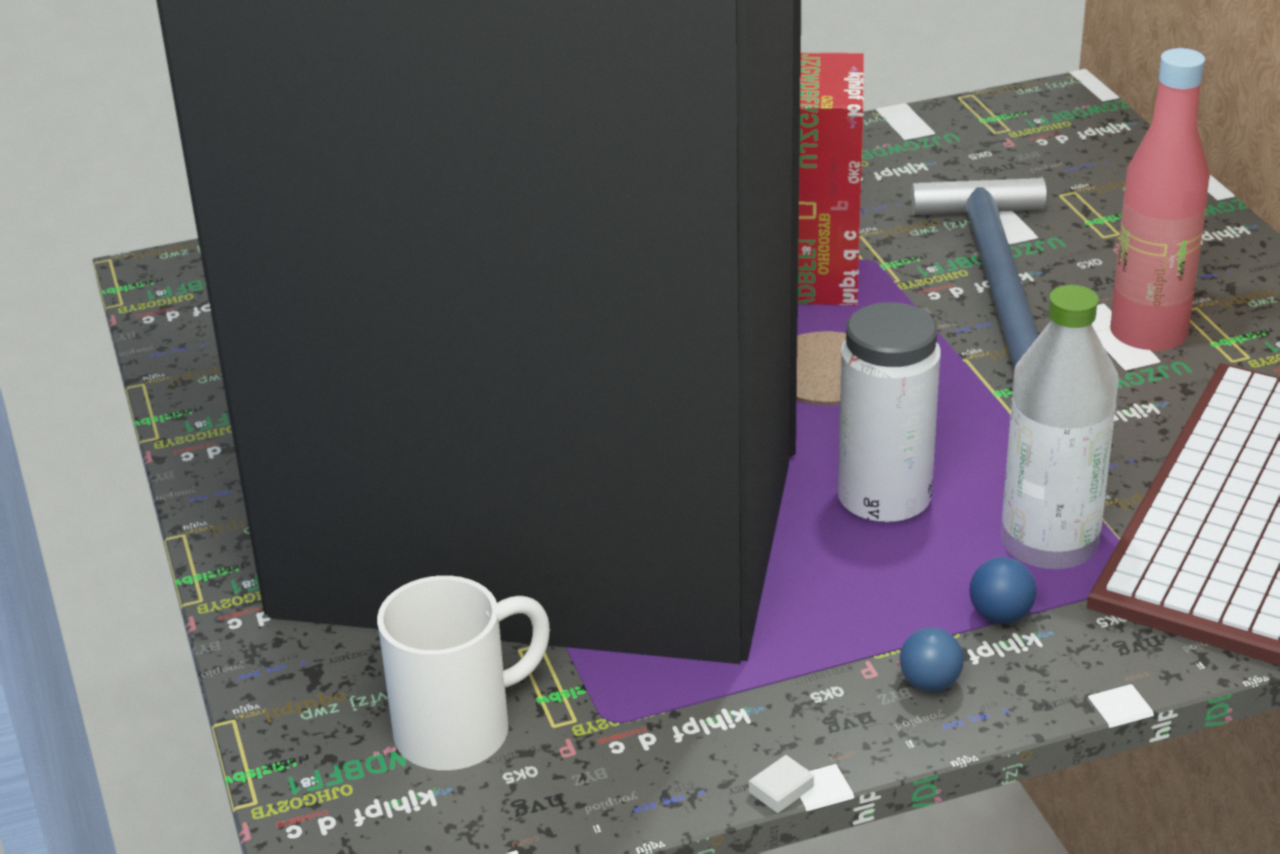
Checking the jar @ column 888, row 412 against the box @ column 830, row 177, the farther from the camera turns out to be the box.
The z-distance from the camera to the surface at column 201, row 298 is 1.7 m.
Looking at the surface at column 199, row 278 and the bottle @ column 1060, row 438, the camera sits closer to the bottle @ column 1060, row 438.
